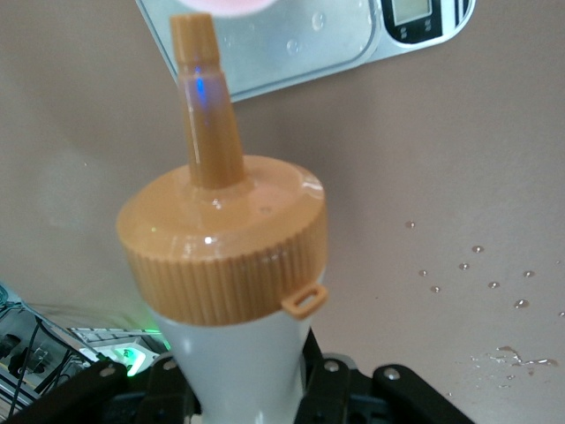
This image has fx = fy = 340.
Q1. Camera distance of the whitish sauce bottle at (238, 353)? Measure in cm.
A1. 8.1

